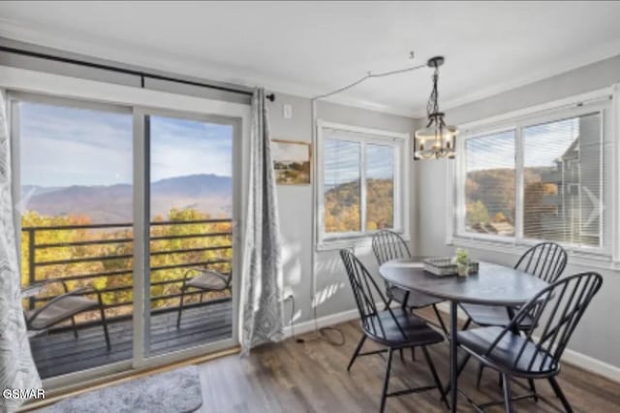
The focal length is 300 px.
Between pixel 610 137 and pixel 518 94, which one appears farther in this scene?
pixel 518 94

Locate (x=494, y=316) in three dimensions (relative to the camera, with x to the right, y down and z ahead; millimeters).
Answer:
(1402, 836, 2316)

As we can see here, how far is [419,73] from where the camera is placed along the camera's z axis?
279 cm

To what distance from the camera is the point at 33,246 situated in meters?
2.20

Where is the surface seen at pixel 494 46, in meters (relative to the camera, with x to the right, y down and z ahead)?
(1.41, -1.22, 2.33)

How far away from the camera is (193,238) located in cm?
273

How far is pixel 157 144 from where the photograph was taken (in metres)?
2.57

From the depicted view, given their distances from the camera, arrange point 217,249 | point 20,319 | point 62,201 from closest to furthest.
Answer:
point 20,319 → point 62,201 → point 217,249

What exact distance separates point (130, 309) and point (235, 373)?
102cm

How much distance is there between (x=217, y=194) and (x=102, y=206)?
35.2 inches

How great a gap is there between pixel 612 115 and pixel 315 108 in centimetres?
247

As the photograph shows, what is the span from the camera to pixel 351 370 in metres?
2.46

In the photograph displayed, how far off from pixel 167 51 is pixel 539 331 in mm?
4077

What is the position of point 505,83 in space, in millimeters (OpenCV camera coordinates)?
(1939, -1217, 3027)

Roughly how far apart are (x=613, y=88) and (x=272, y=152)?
2797mm

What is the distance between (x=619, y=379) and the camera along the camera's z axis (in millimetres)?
2291

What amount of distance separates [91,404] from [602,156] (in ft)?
13.8

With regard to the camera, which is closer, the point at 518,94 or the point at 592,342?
the point at 592,342

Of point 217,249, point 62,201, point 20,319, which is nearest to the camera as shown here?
point 20,319

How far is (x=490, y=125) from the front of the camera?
10.7ft

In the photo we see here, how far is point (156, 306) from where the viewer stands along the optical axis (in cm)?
264

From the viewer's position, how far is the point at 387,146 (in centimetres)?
393

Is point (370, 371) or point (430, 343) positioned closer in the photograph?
point (430, 343)
